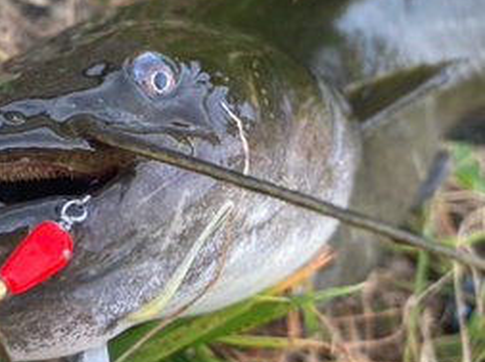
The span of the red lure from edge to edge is 1.0 cm.
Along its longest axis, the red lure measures 1.8 cm.
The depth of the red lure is 22.6 cm.
